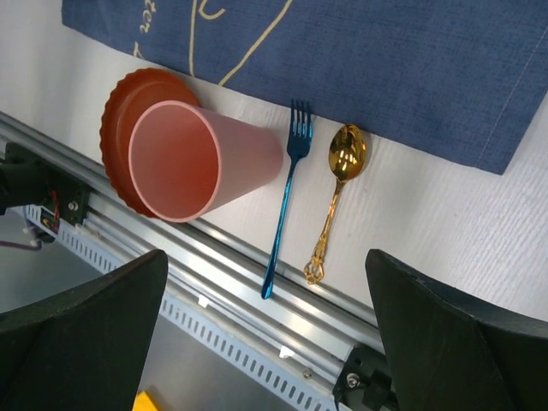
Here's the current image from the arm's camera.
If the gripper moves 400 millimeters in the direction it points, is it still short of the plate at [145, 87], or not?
nope
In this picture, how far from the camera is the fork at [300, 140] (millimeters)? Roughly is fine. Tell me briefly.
I'd say 322 millimeters.
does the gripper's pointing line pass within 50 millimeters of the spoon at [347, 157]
nope
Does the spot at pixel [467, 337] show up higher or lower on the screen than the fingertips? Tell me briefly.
The spot at pixel [467, 337] is lower in the shot.
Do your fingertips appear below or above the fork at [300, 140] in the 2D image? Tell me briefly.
The fingertips appear below the fork at [300, 140] in the 2D image.
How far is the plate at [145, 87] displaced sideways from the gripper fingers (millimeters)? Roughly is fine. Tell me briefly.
Roughly 148 millimeters to the left for the plate at [145, 87].
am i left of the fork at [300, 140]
yep
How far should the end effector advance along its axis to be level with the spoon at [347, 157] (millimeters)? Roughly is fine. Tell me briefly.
Roughly 138 millimeters ahead of the tips.
